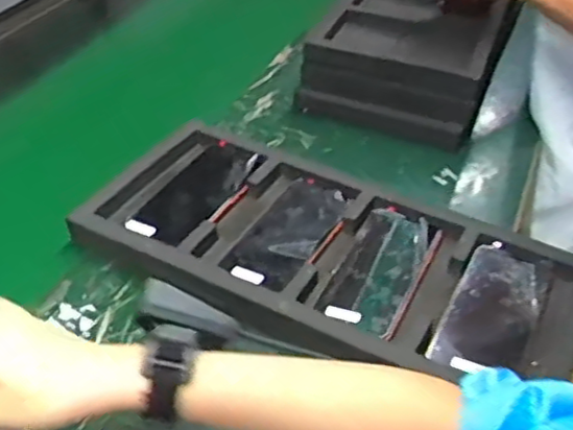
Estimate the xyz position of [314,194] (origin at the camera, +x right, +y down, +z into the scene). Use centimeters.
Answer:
(3.1, -2.2, 78.1)

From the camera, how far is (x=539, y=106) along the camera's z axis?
35.59 inches

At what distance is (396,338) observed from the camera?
2.053 ft

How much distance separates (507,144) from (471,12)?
0.667 ft

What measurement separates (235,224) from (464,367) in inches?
10.81

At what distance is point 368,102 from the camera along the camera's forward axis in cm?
91.0

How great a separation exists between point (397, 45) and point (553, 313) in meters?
0.488

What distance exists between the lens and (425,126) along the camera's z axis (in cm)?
88.7

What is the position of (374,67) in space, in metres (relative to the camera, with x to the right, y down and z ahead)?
(0.109, -0.184, 0.889)

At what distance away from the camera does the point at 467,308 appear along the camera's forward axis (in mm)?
652

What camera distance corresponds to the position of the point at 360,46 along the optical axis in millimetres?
1052

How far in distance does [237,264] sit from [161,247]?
0.249 ft

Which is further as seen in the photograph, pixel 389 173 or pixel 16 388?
pixel 389 173

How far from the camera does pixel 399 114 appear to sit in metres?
0.900

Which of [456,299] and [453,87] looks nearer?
[456,299]

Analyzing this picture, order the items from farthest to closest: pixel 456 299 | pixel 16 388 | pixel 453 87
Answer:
pixel 453 87, pixel 456 299, pixel 16 388

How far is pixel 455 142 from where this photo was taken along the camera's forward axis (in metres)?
0.887

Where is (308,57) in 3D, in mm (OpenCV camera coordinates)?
(28, -204, 925)

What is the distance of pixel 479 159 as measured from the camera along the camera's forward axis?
0.879m

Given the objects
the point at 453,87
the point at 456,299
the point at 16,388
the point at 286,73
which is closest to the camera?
the point at 16,388

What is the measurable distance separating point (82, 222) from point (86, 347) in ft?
0.863

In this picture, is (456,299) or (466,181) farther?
(466,181)

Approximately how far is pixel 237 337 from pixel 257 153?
35.3 cm
